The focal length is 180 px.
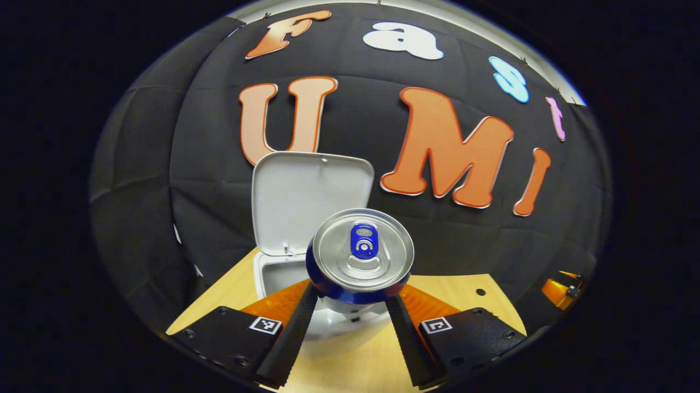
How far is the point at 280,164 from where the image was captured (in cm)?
22.4

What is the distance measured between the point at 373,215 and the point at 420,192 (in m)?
0.349

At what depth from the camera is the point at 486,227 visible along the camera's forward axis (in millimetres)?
441

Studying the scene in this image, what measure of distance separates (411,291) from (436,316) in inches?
1.51

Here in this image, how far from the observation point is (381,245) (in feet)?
0.313

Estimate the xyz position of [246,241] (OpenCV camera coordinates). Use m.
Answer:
(-0.391, 0.178, 0.562)

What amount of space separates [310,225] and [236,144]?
0.368 metres

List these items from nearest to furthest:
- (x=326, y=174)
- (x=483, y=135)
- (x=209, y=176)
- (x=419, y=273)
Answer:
(x=326, y=174)
(x=483, y=135)
(x=209, y=176)
(x=419, y=273)

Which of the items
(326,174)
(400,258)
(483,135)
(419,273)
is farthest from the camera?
(419,273)

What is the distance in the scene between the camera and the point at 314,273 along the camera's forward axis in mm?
91

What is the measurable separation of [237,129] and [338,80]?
1.034 feet

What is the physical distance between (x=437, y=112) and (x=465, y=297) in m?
0.626

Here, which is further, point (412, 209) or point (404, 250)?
point (412, 209)

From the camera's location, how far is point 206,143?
15.26 inches

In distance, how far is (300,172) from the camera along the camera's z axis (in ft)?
0.798

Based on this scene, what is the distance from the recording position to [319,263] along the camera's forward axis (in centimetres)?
8.5

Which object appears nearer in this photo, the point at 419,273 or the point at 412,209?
the point at 412,209

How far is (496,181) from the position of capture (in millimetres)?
370

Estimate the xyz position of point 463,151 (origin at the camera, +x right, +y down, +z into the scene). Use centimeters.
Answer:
(27.7, -13.6, 34.8)

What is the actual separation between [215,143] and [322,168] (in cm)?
42.3

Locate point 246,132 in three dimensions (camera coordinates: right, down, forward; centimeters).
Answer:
(-28.2, -20.8, 38.3)

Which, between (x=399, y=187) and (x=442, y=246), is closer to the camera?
(x=399, y=187)

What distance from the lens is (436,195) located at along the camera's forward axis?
1.335 ft
